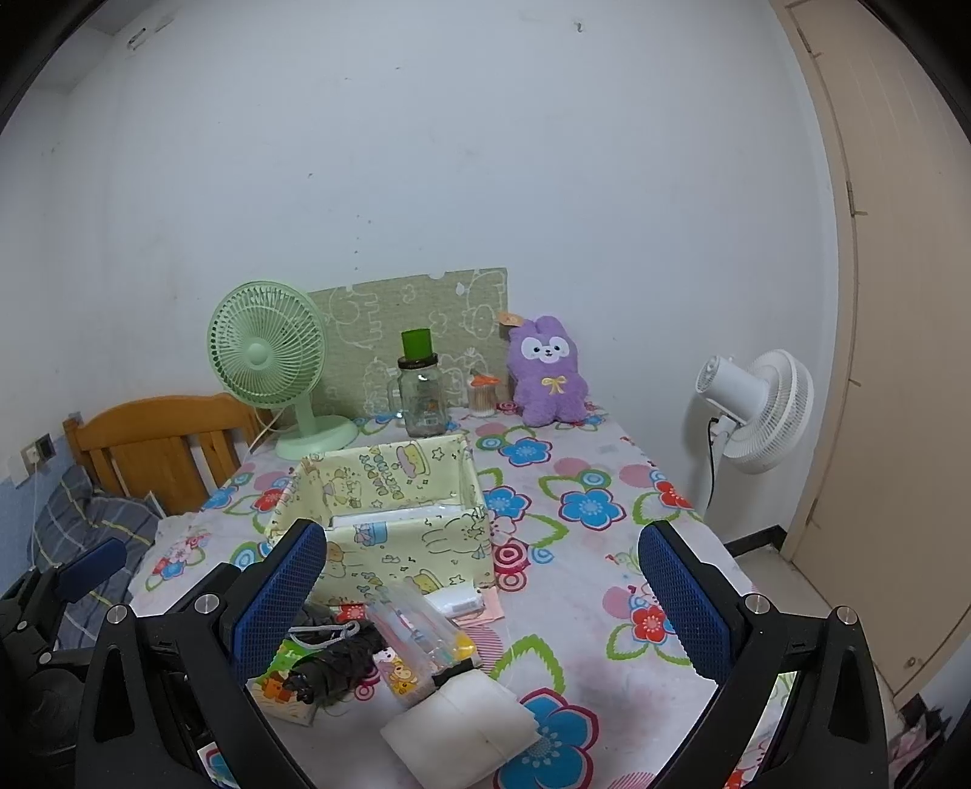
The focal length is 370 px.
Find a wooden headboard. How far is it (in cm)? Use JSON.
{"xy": [207, 417], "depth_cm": 71.6}
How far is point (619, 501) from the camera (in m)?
0.431
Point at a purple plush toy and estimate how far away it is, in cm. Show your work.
Pixel: (551, 390)
Endpoints: (515, 378), (577, 365)
Size in pixels = sqrt((577 - 515)^2 + (378 - 365)^2) = 63 px
Physical size ≈ 11.8 cm
Depth = focal length * physical size / size in pixels = 370 * 11.8 / 63 = 69.3 cm
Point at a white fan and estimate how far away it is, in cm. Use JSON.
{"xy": [763, 403], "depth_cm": 62.2}
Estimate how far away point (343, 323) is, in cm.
71.4
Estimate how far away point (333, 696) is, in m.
0.215
